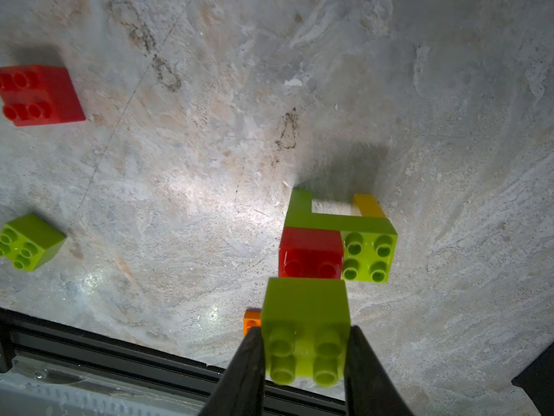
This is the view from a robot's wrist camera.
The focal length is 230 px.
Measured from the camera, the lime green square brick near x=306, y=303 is 3.3 inches away.
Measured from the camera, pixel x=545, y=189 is 6.2 inches away.
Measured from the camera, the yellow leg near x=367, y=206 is 6.1 inches away.
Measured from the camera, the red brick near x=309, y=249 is 4.3 inches away.
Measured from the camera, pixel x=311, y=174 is 6.9 inches away.
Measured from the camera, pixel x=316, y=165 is 6.7 inches away.
